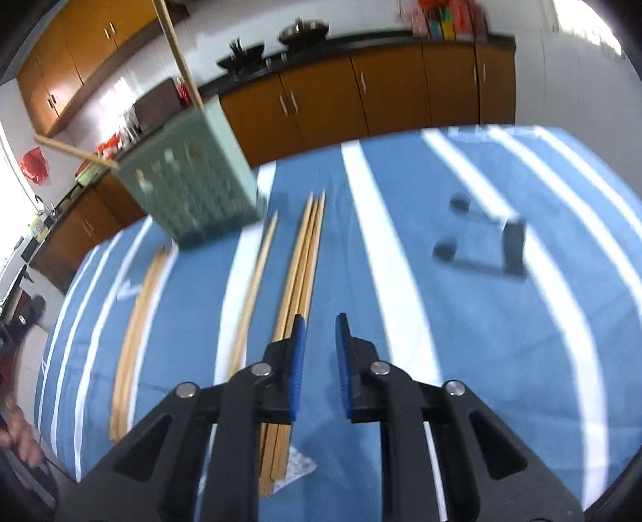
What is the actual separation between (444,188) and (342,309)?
17.3cm

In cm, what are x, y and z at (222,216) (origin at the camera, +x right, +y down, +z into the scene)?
(-11.1, -5.1, 26.1)

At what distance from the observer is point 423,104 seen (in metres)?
1.139

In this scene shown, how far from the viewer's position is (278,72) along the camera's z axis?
38.22 inches

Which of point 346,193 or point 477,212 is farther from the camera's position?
point 346,193

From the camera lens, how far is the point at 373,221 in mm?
228

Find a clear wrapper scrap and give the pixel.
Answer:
(299, 466)

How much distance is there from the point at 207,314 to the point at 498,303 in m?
0.243

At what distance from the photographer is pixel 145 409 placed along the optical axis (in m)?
0.154

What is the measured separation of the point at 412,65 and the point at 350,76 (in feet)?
1.207

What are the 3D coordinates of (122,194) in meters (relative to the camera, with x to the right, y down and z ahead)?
(-1.406, -0.482, 1.290)

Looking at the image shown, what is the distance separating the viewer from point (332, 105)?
114.2 cm

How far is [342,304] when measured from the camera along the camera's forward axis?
179 mm

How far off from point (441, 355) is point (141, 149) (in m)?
0.305

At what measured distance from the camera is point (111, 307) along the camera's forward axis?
26.6 cm

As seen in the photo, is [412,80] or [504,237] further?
[412,80]

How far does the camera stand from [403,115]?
119.7 centimetres

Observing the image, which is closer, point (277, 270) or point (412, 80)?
point (277, 270)
